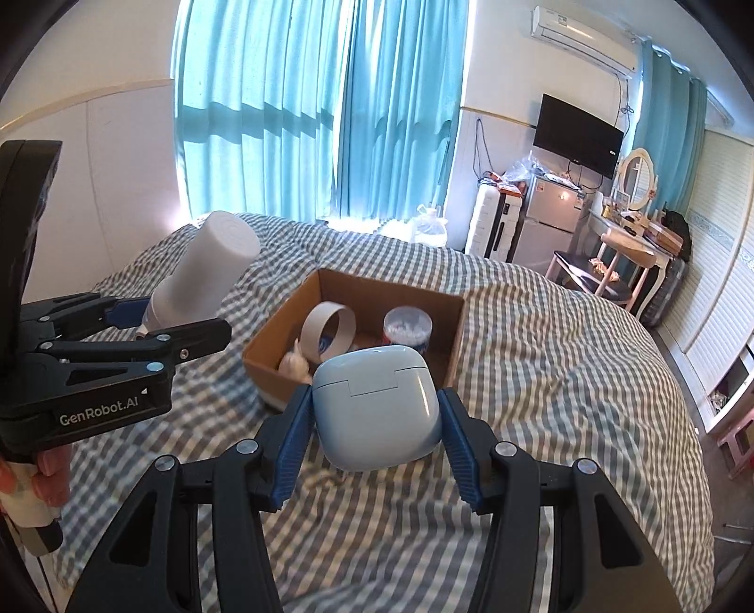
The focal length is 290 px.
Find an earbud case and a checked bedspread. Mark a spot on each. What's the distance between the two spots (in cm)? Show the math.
Earbud case: pixel (377, 406), depth ≈ 10.2 cm
Checked bedspread: pixel (542, 376), depth ≈ 38.2 cm
Gap across the image ≈ 25.8 cm
Depth gap = 38.2 - 10.2 = 28.0 cm
Total distance = √(gap across the image² + depth gap²) = √(25.8² + 28.0²) = 38.1 cm
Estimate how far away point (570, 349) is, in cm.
46.6
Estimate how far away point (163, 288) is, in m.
0.126
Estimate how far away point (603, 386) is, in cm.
34.8
